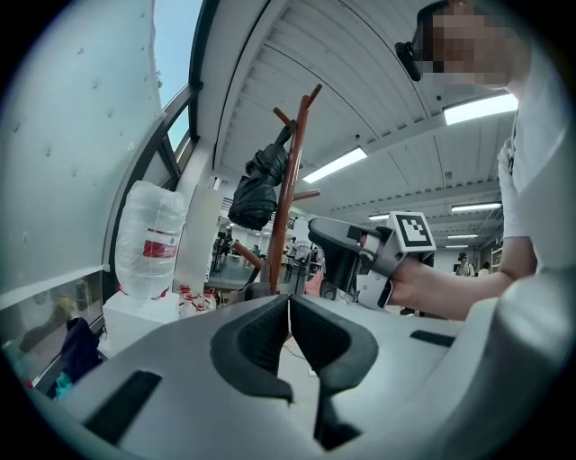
real distance the brown wooden coat rack at pixel (286,207) to the folded black umbrella at pixel (254,190) (m): 0.08
nearest to cam (the folded black umbrella at pixel (254,190)|the brown wooden coat rack at pixel (286,207)): folded black umbrella
depth to point (373,267) (m): 0.16
more remote of point (265,209) and point (366,217): point (366,217)
point (393,242) camera depth (m): 0.15
estimated depth of point (375,294) (m): 0.15
